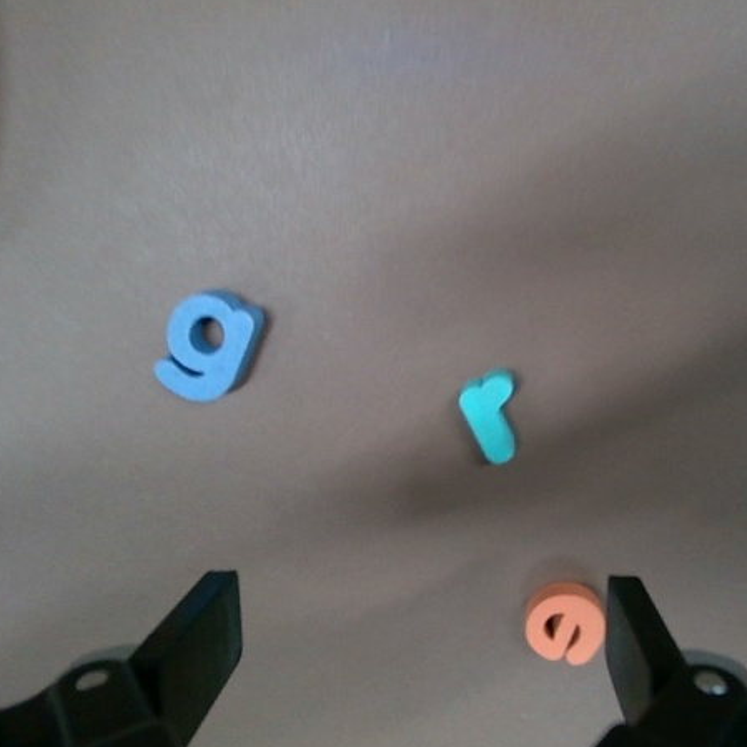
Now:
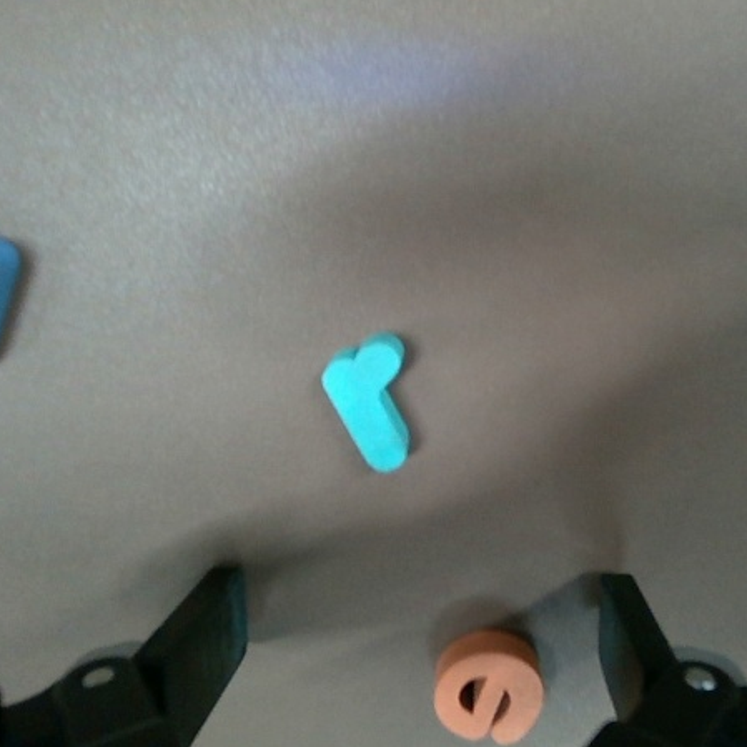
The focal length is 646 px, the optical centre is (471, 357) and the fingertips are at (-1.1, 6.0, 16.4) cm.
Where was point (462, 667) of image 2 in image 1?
[547, 605]
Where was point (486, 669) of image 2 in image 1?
[564, 607]
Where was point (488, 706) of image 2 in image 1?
[564, 635]
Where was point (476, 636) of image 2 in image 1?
[557, 584]
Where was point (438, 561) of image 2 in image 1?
[532, 527]
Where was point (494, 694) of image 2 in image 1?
[569, 627]
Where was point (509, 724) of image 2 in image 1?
[579, 650]
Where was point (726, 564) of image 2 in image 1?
[739, 538]
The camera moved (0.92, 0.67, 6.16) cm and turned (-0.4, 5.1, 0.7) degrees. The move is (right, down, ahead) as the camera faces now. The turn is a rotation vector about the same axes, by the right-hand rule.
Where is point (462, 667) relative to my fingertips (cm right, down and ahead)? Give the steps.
In image 1: (547, 605)
Lens distortion: small
With the camera's turn undone = (547, 605) rotated by (0.4, -5.1, -0.7) degrees = (492, 598)
Parallax in y = 598 − 667 = -69 px
Pixels from centre = 598 − 357 = 241 px
Depth = (focal length × move down − pixels from centre × move ahead) / parallax = (646 × 0.67 − 241 × 6.16) / (-69) = (432.82 − 1484.56) / (-69) = -1051.74 / (-69) = 15.2 cm
Right of the camera = (x − centre x) × depth / focal length = (462 − 471) × 15.2 / 646 = -0.2 cm
Down from the camera = (y − centre y) × depth / focal length = (667 − 357) × 15.2 / 646 = 7.3 cm
Offset = (right, down, depth) − fingertips = (-0.2, 7.3, 15.2) − (-1.1, 6.0, 16.4) = (0.9, 1.3, -1.2) cm
Between the fingers? maybe
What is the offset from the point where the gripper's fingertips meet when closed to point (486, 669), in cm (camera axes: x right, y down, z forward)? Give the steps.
In image 1: (564, 607)
Lens distortion: small
With the camera's turn undone = (564, 607) rotated by (0.4, -5.1, -0.7) degrees = (509, 599)
Parallax in y = 599 − 669 = -70 px
Pixels from centre = 599 − 357 = 242 px
Depth = (focal length × move down − pixels from centre × move ahead) / parallax = (646 × 0.67 − 242 × 6.16) / (-70) = (432.82 − 1490.72) / (-70) = -1057.9 / (-70) = 15.1 cm
Right of the camera = (x − centre x) × depth / focal length = (486 − 471) × 15.1 / 646 = 0.4 cm
Down from the camera = (y − centre y) × depth / focal length = (669 − 357) × 15.1 / 646 = 7.3 cm
Offset = (right, down, depth) − fingertips = (0.4, 7.3, 15.1) − (-1.1, 6.0, 16.4) = (1.5, 1.3, -1.3) cm
Between the fingers? maybe
